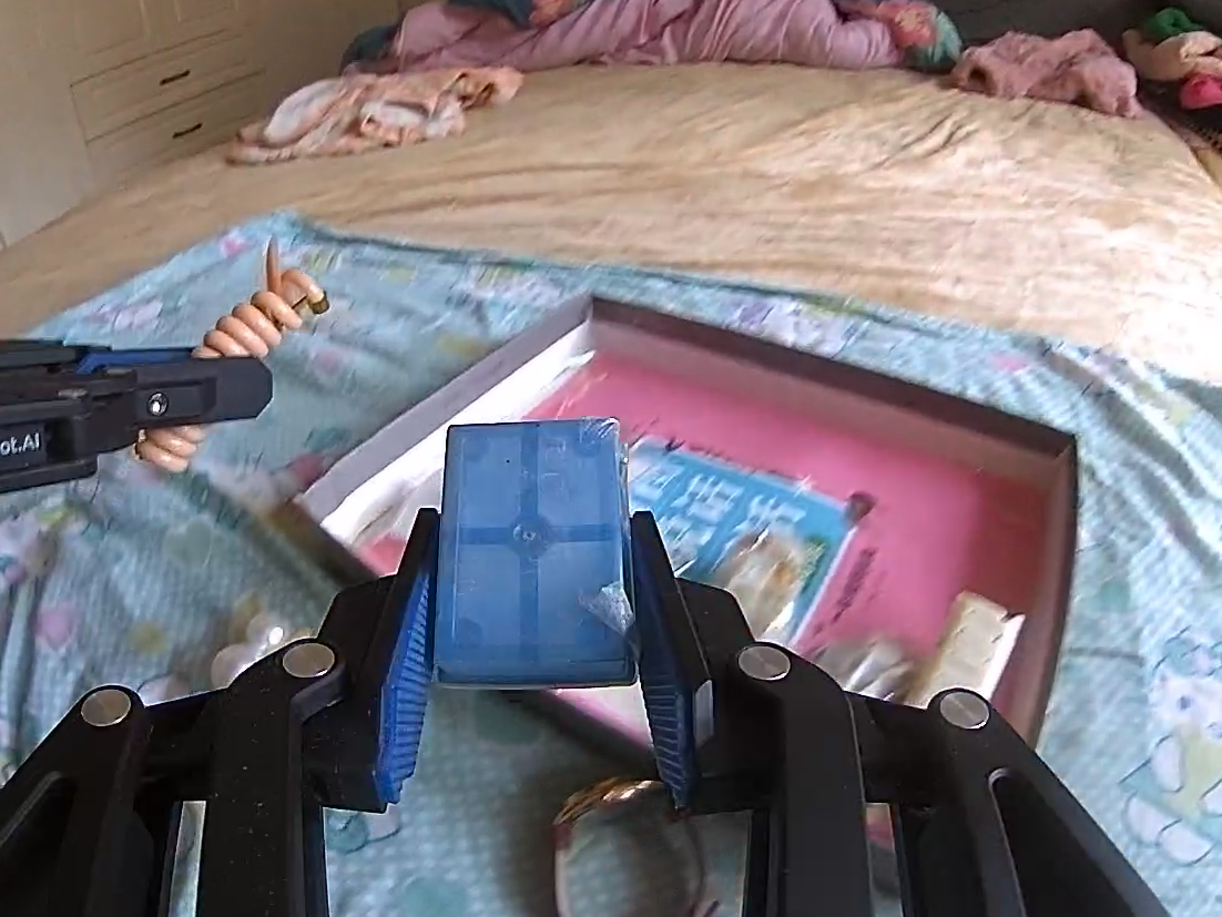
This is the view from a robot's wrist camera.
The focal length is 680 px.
(1) Can you tell me which is farther away, the watch at 630,878 or the small blue plastic case at 530,551? Tell me briefly.
Solution: It's the watch.
(2) For the small blue plastic case at 530,551, is its width over 0.7 inches?
Solution: Yep
